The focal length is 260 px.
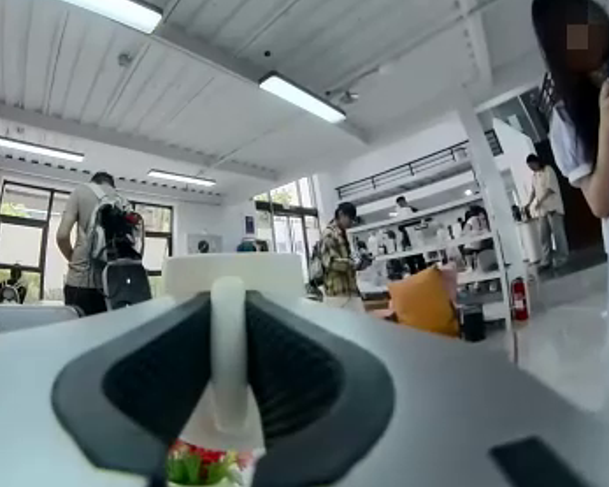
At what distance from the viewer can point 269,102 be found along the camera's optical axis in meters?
2.848

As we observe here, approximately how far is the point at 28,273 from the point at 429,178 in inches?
257.97

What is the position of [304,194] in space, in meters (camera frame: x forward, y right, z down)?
(6.177, 0.023, -1.113)

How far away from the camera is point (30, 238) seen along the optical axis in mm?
3269

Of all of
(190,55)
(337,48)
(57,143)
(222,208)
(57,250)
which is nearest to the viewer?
(190,55)

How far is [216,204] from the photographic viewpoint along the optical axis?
5725 millimetres

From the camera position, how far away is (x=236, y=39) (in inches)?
69.36

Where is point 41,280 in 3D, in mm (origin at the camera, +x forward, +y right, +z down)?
(3435, -4532, 1038)

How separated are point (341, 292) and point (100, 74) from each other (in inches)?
122.77

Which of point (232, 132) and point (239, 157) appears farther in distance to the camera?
point (239, 157)

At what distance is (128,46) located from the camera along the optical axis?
1.495 meters

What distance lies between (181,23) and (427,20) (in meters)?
2.272

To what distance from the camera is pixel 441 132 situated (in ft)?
21.746

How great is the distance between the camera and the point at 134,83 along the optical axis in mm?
1956

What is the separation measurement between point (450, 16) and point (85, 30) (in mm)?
3358

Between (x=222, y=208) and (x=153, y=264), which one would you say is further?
(x=222, y=208)

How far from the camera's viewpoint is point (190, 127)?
9.935 ft
